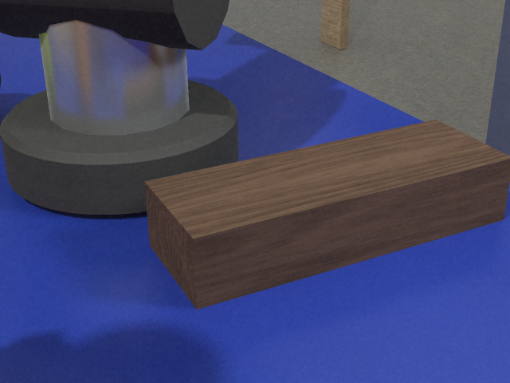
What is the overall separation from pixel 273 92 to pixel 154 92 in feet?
0.584

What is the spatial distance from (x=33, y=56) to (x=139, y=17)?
320 millimetres

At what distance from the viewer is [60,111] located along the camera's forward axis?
15.06 inches

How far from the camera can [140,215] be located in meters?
0.376

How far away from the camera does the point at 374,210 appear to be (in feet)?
1.070

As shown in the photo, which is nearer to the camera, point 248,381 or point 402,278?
point 248,381

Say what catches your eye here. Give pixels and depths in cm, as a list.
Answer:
- block (321, 207): 31.2 cm

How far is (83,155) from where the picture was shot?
358 millimetres

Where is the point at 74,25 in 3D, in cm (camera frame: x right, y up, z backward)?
(-8.6, 7.8, -35.5)

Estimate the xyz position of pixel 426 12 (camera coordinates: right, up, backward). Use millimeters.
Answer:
(922, 961, -4023)

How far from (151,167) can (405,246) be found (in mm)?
126

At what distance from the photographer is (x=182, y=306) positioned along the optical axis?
0.306m

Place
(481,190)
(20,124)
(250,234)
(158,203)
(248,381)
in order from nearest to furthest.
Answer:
(248,381), (250,234), (158,203), (481,190), (20,124)

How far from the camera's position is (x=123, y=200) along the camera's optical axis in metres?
0.366

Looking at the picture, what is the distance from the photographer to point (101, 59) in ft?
1.186

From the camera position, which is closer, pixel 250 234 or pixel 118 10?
pixel 250 234

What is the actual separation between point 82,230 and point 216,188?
78mm

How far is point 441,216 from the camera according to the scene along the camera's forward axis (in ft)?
1.138
